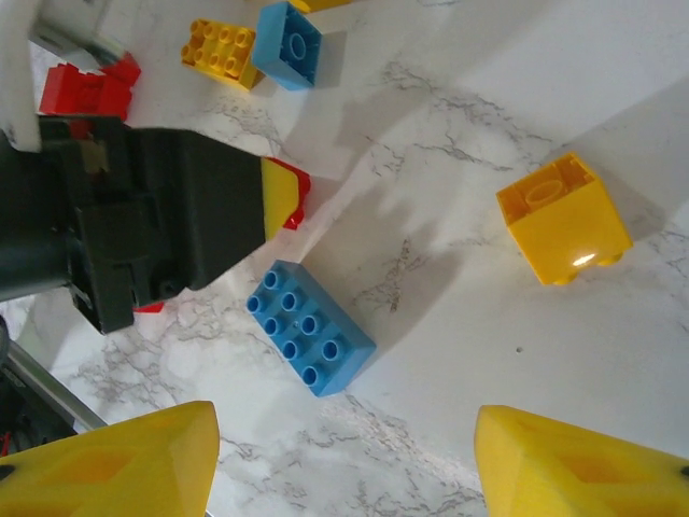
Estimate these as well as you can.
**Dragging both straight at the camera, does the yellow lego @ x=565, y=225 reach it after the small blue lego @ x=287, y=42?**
no

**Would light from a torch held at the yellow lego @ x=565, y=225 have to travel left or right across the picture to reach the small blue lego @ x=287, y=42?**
left

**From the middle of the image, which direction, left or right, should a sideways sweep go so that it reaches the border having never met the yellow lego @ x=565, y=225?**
left

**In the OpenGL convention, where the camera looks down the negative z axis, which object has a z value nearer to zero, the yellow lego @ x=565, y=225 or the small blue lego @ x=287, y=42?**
the yellow lego

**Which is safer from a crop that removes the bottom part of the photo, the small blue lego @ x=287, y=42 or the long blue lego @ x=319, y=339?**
the small blue lego

